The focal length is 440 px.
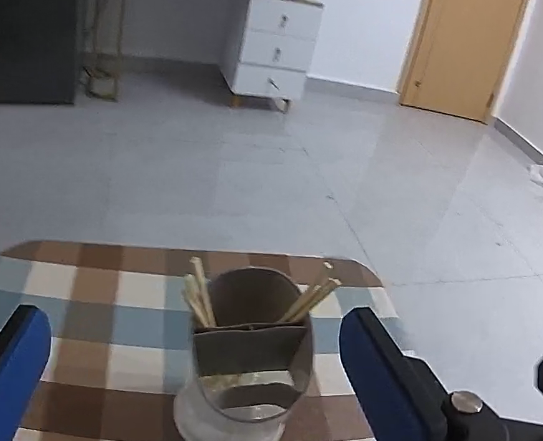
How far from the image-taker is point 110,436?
391 millimetres

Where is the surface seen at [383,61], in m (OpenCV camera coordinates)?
(0.719, -0.960, 2.548)

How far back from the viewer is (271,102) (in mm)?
2199

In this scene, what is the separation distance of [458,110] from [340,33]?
3.768 feet

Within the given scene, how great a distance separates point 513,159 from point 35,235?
2.74 m

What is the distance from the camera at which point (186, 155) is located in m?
1.57

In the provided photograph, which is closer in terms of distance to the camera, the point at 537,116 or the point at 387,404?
the point at 387,404

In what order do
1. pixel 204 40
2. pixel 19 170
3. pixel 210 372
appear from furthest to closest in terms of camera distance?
pixel 204 40
pixel 19 170
pixel 210 372

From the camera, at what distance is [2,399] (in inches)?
3.19

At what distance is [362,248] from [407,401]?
132.2 cm

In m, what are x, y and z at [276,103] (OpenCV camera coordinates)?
(0.033, -0.589, 2.191)

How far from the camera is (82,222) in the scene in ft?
3.77

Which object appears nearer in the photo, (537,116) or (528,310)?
(528,310)

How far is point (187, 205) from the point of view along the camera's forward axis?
132.9cm

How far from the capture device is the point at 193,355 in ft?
1.15

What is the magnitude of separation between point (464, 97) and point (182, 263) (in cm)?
287.1

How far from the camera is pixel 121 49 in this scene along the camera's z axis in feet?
6.83

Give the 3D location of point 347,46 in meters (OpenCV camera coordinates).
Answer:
(0.469, -1.001, 2.421)

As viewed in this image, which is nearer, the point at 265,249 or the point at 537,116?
the point at 265,249

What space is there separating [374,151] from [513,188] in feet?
2.83

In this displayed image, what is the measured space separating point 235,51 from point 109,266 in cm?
158.4

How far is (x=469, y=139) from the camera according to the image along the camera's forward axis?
103.08 inches

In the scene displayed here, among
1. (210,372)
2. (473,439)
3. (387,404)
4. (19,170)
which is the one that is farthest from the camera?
(19,170)
